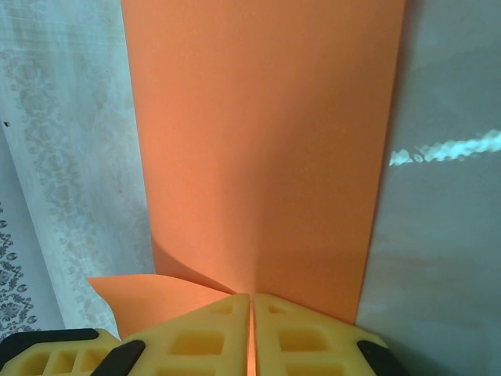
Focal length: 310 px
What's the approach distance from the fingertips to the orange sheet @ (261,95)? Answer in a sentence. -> The gripper's remaining advance to be level with the orange sheet @ (261,95) is 0.3 inches.
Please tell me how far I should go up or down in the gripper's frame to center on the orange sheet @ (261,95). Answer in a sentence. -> According to the wrist camera, the orange sheet @ (261,95) sits relative to the claw's center line at 2.4 inches up.
